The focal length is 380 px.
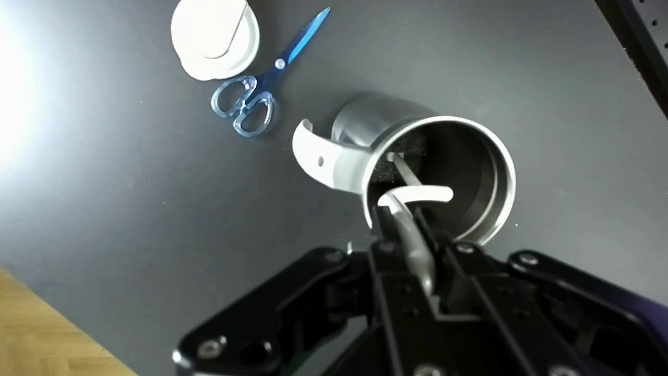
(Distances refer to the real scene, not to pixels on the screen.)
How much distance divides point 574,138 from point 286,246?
366mm

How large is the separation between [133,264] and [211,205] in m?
0.12

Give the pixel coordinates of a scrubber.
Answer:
[430, 194]

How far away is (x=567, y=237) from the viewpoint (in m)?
0.49

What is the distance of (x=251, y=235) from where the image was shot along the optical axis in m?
0.46

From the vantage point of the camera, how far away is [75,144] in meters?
0.42

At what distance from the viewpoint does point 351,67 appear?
0.42m

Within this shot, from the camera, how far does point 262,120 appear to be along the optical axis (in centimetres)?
42.6

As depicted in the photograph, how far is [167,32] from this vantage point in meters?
0.40

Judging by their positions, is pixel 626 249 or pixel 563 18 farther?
pixel 626 249

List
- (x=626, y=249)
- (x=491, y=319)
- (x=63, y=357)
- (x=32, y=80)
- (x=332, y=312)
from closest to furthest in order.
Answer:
(x=491, y=319)
(x=332, y=312)
(x=32, y=80)
(x=626, y=249)
(x=63, y=357)

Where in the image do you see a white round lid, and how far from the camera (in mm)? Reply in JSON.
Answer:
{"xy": [216, 41], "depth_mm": 388}

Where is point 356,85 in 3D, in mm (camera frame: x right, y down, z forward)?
(22, -116, 424)

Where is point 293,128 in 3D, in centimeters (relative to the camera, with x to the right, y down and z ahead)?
(-4.8, -7.0, 43.1)

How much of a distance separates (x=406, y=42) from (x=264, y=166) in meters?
0.21

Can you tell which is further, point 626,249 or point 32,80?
point 626,249

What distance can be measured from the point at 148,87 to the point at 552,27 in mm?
445

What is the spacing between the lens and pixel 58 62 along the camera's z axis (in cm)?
40.0

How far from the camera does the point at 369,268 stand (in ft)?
0.41

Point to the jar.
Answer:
[496,151]
